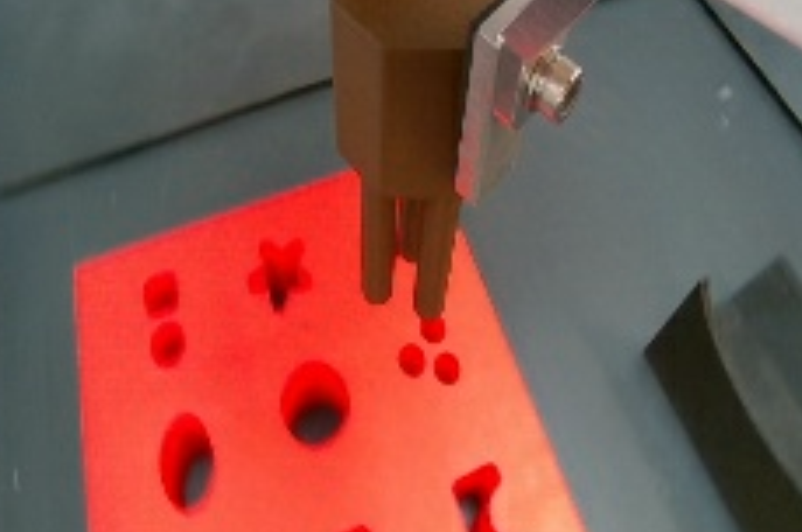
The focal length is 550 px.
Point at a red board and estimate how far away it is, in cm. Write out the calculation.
Position in the image: (383, 484)
Edge pixels: (87, 436), (534, 412)
Span in the image = sqrt((534 - 87)**2 + (436 - 412)**2) = 448 px
Physical span ~ 23.5 cm
Distance from the camera = focal length * physical span / span in the image = 550 * 23.5 / 448 = 28.9 cm
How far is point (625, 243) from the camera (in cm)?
40.9
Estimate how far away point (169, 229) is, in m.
0.39
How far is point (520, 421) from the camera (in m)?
0.29
